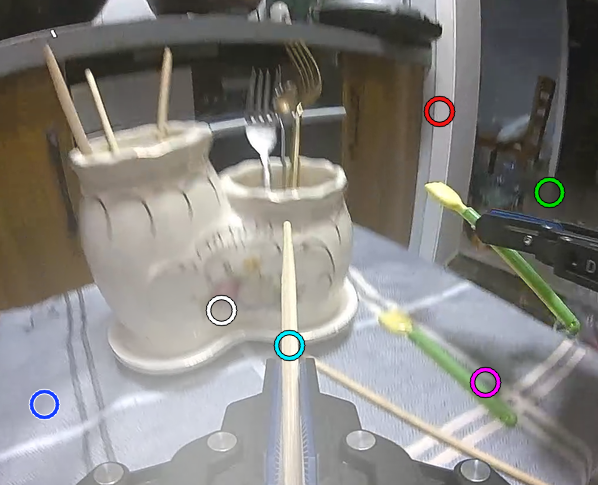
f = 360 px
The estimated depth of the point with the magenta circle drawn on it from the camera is 8.6 in.
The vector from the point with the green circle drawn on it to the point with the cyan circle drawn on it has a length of 124.6 in.
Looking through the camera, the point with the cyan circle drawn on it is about 5.2 in away.
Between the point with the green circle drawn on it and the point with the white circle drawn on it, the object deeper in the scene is the point with the green circle drawn on it.
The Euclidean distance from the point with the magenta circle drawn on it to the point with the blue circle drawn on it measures 12.3 in.
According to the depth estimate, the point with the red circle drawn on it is 42.2 in from the camera.
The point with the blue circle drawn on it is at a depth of 7.5 in.
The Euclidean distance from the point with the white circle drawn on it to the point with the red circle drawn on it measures 43.2 in.
